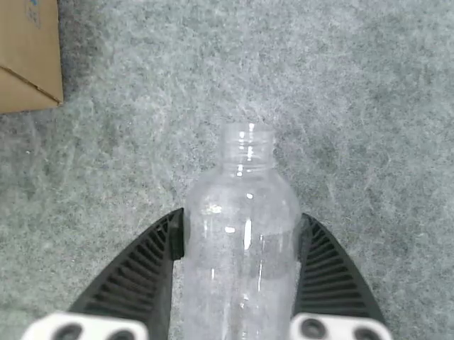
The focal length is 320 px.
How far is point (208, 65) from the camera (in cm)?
18.5
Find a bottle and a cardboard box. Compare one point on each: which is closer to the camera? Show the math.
Bottle: at (243, 214), depth ≈ 12.9 cm
Cardboard box: at (30, 69), depth ≈ 15.1 cm
Comparison: 12.9 < 15.1
Closer to the camera: bottle
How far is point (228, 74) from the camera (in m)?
0.184
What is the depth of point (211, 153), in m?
0.179
